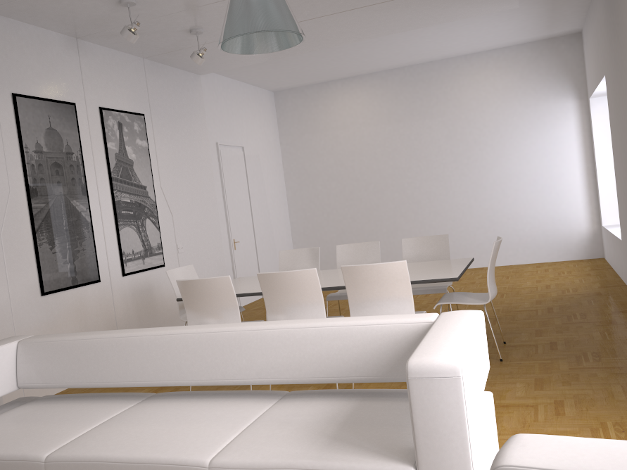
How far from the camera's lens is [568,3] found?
787 centimetres

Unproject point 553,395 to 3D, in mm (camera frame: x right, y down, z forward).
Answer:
(1513, 1014, 3931)

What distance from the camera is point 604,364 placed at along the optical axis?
14.6ft

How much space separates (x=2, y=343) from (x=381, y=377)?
6.73ft

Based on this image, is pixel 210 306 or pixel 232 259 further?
pixel 232 259

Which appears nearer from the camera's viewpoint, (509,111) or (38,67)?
(38,67)

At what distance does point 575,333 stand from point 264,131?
6802mm

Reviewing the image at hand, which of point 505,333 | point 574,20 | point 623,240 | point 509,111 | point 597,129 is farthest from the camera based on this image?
point 509,111

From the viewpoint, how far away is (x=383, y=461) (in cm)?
205

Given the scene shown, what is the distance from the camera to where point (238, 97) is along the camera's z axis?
32.7 ft

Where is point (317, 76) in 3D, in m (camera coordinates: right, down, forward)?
(0.07, -2.65, 10.43)

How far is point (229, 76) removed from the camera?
962 cm

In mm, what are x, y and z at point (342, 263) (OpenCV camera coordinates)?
(301, 297, 6513)

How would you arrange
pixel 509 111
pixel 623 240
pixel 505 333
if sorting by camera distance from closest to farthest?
1. pixel 505 333
2. pixel 623 240
3. pixel 509 111

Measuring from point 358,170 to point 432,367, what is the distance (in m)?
9.13

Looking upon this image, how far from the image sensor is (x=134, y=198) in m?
6.85

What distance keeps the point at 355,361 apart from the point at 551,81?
27.7ft

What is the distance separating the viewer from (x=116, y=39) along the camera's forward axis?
646cm

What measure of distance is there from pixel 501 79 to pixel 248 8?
780 centimetres

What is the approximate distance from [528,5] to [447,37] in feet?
4.52

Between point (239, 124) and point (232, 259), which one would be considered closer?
point (232, 259)

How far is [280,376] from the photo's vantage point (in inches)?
110

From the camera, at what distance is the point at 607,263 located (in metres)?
9.11
